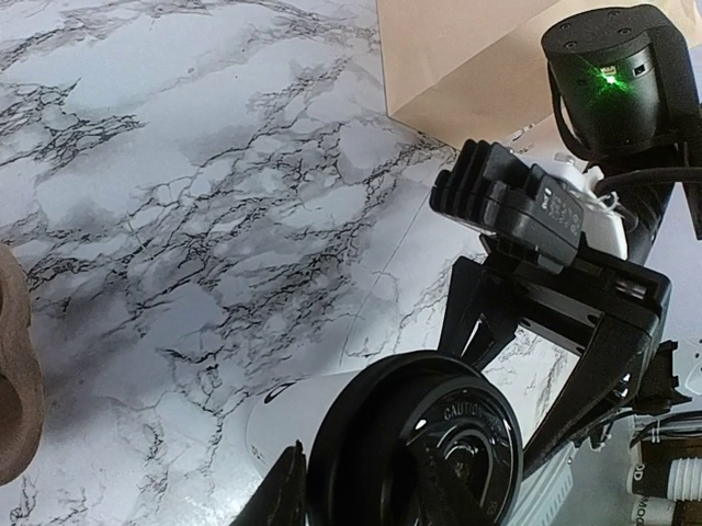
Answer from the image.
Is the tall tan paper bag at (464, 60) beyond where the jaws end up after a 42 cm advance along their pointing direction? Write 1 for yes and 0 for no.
0
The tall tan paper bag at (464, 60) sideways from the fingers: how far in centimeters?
right: 7.8 cm
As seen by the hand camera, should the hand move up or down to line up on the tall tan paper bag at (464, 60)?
up
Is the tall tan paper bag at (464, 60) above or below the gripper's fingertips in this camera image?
above
